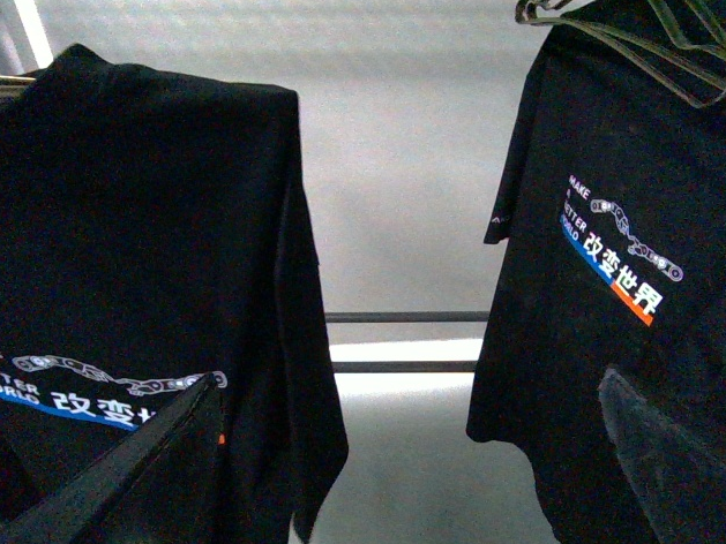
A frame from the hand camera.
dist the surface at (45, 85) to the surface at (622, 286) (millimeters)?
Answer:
Straight line: 559 millimeters.
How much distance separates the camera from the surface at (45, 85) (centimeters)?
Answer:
21.2 centimeters, roughly.
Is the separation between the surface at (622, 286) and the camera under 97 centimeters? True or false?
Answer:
true
